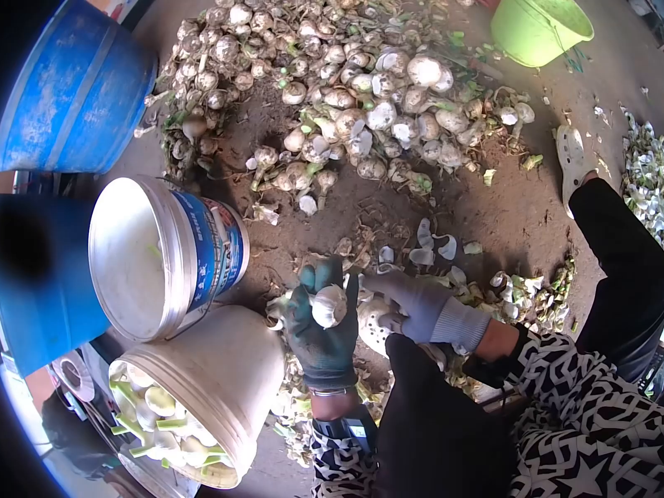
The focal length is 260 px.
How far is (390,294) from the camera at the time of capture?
324mm

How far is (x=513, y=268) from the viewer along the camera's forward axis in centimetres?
52.5

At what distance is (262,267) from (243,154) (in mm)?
286

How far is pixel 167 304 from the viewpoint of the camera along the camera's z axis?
31.3 centimetres

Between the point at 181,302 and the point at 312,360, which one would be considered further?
the point at 181,302

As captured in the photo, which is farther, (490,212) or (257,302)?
(257,302)

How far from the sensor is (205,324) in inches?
18.06

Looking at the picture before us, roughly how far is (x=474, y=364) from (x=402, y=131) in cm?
42.8

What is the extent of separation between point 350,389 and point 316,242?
1.139 feet

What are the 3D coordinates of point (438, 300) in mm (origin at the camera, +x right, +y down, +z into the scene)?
(131, 65, 297)

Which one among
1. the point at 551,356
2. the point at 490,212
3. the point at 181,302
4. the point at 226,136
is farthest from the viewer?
the point at 226,136

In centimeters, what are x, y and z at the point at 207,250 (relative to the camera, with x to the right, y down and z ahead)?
(-22.5, 0.3, 42.3)

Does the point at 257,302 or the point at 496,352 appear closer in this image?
the point at 496,352

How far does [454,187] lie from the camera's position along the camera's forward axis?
52.6 centimetres

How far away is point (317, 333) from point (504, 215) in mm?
517

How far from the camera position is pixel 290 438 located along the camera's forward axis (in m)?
0.638

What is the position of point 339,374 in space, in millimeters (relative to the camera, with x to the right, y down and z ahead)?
(6, 166, 311)

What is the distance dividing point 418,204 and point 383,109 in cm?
22.7

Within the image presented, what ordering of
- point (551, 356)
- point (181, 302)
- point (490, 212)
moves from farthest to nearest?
1. point (490, 212)
2. point (181, 302)
3. point (551, 356)

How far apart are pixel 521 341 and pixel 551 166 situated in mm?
558

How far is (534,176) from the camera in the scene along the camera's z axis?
49.4 cm

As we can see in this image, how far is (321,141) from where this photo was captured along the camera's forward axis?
1.545ft

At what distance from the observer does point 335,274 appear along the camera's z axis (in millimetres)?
338
